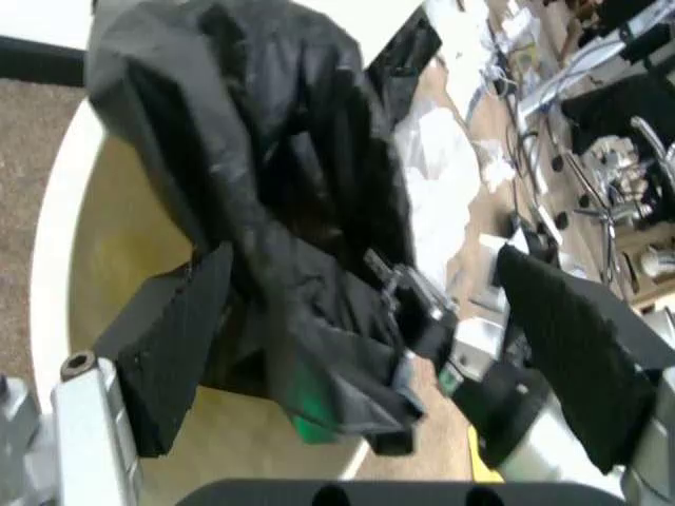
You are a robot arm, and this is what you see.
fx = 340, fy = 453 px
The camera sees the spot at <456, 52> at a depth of 1.26 meters.
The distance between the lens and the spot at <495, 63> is 1.47 meters.
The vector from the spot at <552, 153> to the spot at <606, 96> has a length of 0.38 meters.
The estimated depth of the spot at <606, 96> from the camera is 1.71 meters.
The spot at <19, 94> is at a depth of 0.42 meters.
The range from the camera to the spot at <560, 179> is 1.70 meters.
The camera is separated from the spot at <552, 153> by 1.68 meters.
